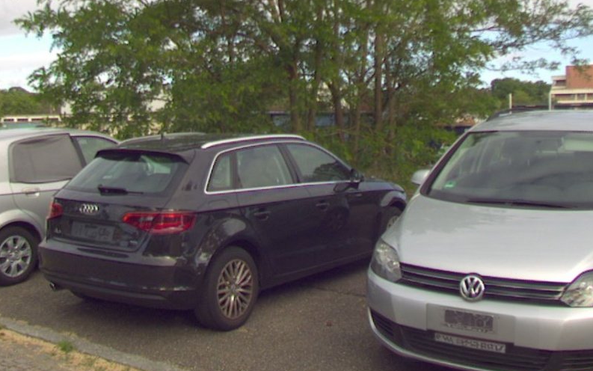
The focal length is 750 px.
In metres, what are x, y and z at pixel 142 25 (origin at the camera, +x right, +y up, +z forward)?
(-2.36, 2.39, 11.11)

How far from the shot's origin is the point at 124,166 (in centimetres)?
658

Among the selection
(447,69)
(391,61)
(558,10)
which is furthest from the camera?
(391,61)

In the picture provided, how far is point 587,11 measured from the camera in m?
15.7

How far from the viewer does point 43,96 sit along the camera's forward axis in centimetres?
1323

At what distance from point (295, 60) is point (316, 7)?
6.33ft

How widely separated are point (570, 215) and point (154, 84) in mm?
7393

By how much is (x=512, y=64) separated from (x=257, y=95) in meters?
5.56

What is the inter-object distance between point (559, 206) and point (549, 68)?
35.5 ft

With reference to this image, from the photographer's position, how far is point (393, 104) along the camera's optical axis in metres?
17.6

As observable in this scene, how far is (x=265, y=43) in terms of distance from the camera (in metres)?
14.4

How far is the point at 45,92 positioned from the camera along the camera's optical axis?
12.4 metres

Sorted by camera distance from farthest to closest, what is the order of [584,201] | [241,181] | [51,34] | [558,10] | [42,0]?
[558,10] > [42,0] > [51,34] > [241,181] > [584,201]

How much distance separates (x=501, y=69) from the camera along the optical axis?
15.0 m

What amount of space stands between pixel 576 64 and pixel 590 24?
3.46 ft

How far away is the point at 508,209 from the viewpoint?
15.5 ft

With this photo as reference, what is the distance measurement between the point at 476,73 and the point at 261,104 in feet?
17.2

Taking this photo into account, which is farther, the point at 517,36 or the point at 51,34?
the point at 517,36

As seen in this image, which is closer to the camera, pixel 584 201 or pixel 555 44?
pixel 584 201

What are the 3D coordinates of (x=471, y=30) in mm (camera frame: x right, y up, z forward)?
(3182, 2776, 13834)

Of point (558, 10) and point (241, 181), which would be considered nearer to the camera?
point (241, 181)

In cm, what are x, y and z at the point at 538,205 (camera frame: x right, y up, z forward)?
(147, -11, 478)

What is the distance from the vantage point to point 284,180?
251 inches
